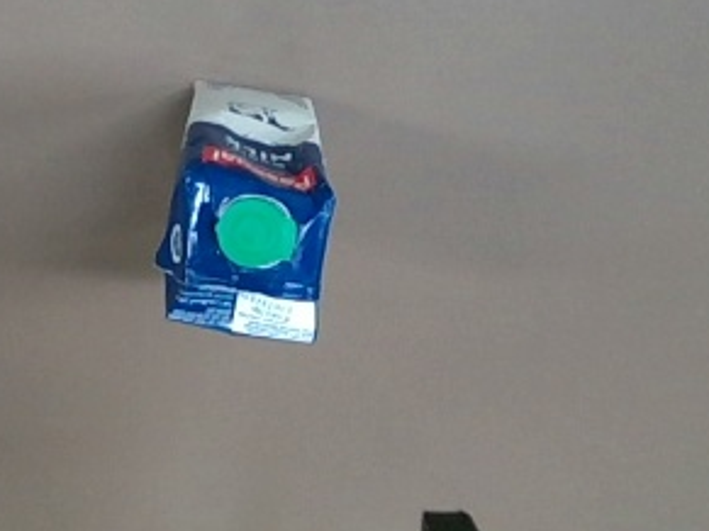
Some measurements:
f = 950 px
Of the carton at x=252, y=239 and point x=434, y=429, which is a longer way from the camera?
point x=434, y=429
